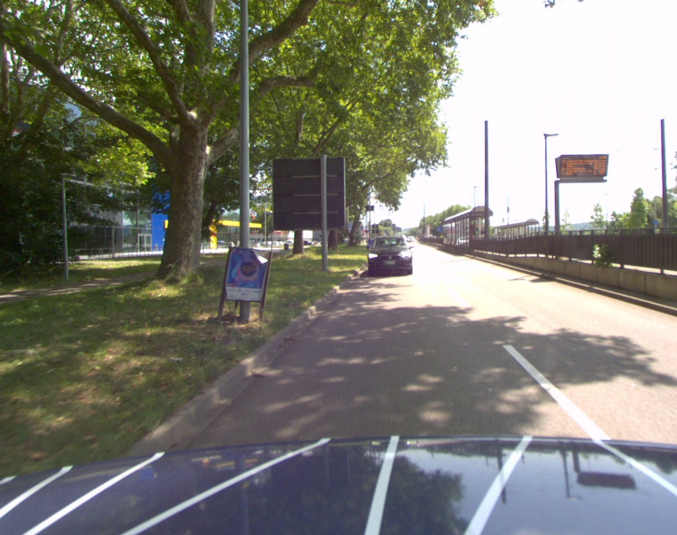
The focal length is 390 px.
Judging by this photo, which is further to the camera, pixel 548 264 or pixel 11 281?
pixel 11 281

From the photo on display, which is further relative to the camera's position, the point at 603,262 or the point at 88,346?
the point at 603,262

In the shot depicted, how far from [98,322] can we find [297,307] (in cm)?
351

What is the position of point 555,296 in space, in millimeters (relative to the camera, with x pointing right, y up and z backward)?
(5570, -750, -9321)

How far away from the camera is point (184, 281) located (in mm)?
10545

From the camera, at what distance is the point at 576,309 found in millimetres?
7735

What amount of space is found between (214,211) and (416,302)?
37005mm

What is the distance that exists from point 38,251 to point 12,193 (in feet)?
10.5

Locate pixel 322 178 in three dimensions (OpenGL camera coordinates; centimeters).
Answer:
(-52, 388, -1698)

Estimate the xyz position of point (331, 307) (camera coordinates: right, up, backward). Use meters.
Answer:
(-0.06, -0.95, -9.74)

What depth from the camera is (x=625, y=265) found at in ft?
27.4

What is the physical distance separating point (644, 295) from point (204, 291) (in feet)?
32.9

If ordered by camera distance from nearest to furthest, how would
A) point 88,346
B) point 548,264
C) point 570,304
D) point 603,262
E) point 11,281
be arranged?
point 88,346, point 570,304, point 603,262, point 548,264, point 11,281

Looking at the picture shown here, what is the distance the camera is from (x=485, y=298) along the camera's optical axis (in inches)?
385

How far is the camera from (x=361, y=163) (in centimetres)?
3337

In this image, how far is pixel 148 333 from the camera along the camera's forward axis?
6554mm

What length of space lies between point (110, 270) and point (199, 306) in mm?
19771

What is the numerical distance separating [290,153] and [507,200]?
12659 millimetres

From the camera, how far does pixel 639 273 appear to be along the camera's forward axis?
805 centimetres

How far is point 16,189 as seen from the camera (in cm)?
1927

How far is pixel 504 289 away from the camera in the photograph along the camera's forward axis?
11121 mm

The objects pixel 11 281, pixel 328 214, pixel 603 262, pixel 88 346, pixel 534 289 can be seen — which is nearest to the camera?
pixel 88 346

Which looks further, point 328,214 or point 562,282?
point 328,214
